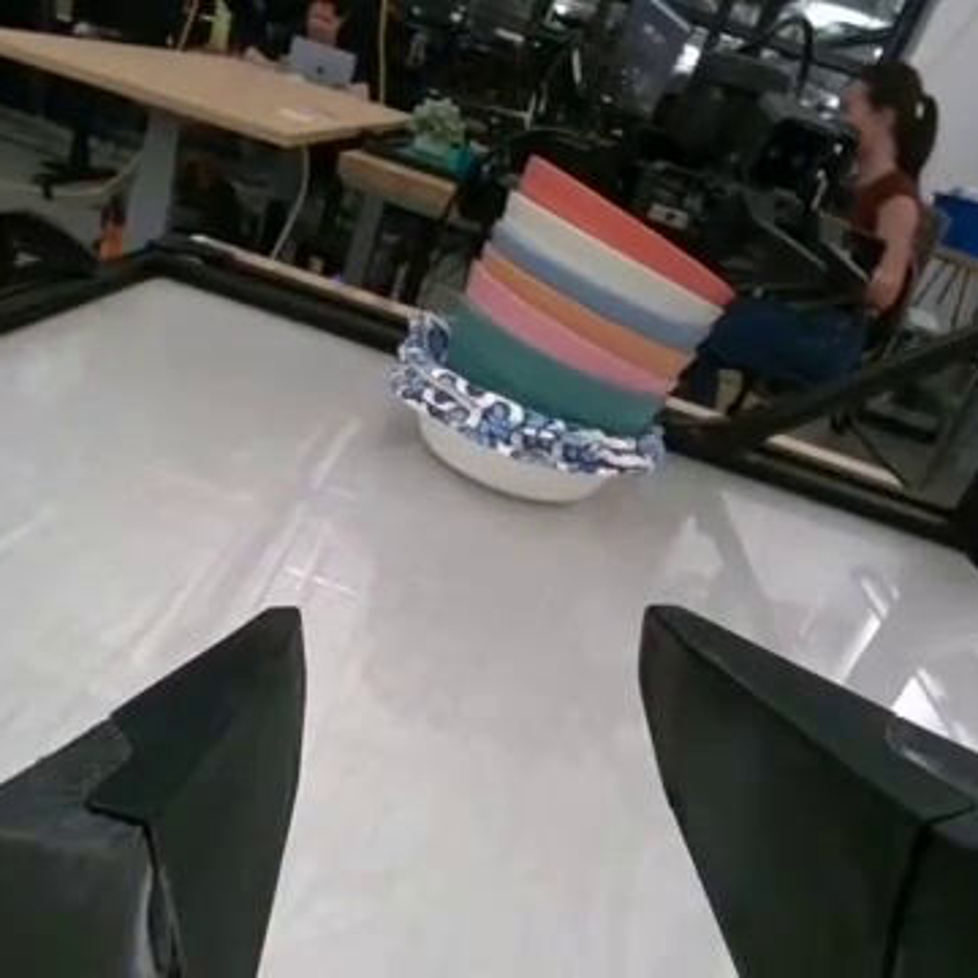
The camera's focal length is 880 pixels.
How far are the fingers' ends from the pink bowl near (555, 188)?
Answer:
roughly 42.6 centimeters
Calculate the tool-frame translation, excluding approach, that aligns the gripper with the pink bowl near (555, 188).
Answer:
right 7.8 centimeters and up 5.1 centimeters
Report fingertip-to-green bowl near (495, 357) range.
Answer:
roughly 43.1 centimeters
